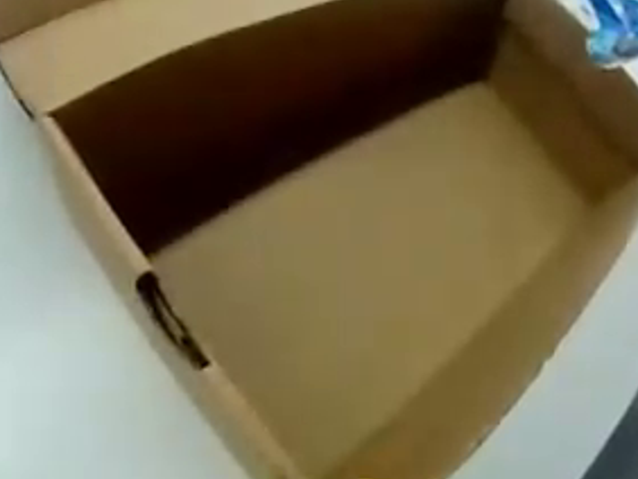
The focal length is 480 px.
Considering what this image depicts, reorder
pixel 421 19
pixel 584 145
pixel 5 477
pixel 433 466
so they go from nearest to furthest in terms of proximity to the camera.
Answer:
pixel 433 466 < pixel 5 477 < pixel 421 19 < pixel 584 145

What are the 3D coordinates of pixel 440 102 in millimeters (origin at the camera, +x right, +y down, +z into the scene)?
(78, -89, 295)

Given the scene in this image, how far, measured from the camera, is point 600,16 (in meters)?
0.402

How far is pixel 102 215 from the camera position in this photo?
0.113 metres

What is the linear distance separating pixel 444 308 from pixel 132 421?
15.6cm

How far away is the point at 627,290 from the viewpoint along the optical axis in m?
0.288

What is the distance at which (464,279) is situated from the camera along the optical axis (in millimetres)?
243

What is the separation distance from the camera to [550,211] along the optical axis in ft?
0.933

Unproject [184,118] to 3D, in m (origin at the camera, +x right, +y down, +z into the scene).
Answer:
(-0.053, -0.048, 0.180)

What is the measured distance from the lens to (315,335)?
0.208 meters

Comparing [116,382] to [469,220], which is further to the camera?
[469,220]

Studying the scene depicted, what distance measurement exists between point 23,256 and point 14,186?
0.039 m

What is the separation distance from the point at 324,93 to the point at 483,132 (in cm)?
11.9

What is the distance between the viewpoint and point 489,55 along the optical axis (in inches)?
12.04

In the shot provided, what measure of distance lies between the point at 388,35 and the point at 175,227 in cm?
14.6

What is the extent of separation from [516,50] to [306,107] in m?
0.162

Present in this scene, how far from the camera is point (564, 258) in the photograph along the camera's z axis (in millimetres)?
234

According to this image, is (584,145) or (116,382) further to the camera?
(584,145)

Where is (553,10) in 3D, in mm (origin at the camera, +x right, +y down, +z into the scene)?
(148, -150, 254)

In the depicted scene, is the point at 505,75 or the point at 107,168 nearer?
the point at 107,168

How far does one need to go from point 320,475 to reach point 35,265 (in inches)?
6.14

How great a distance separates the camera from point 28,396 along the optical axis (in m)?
0.166

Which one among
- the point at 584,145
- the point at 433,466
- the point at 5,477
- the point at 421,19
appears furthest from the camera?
the point at 584,145
